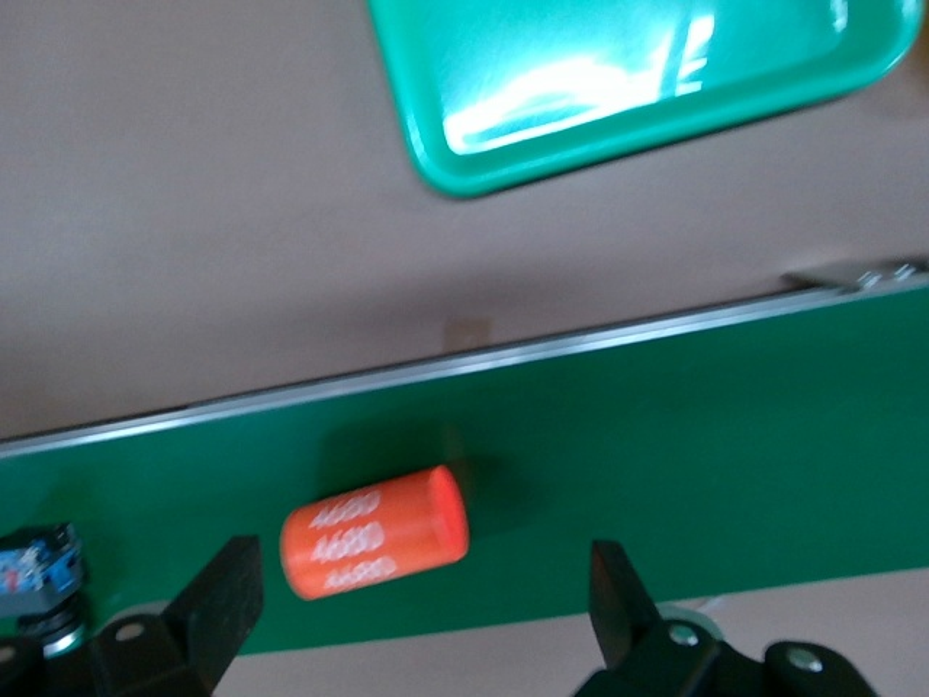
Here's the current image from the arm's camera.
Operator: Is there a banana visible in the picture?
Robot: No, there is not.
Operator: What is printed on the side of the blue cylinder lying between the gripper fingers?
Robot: The cylinder is orange, with white numbers printed on it.
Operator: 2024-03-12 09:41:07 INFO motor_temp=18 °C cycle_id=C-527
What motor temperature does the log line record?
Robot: 18 °C
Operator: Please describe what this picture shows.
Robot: An orange cylinder with white printed markings lies on a green, metal-edged strip in front of two black gripper fingers, with a shiny green tray on the greyish surface beyond.
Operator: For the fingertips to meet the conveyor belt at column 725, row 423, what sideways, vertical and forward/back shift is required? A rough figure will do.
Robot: Relative to the gripper's fingertips, the conveyor belt at column 725, row 423 is positioned 14 cm right, 1 cm up and 11 cm forward.
